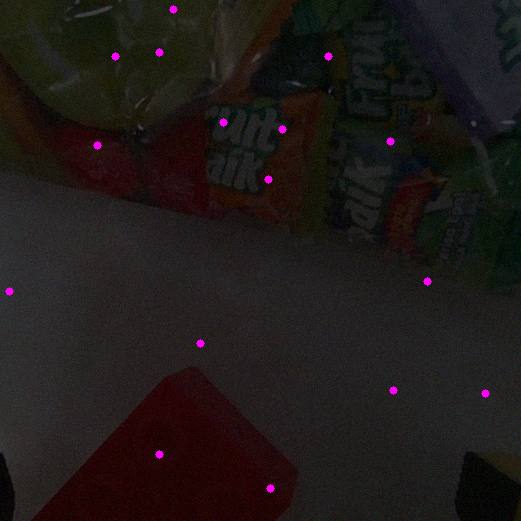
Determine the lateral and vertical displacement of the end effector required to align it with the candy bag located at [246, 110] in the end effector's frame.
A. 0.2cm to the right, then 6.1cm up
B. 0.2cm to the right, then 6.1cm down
A
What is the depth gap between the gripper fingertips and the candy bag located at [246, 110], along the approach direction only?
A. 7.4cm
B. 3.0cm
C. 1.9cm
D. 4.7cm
C
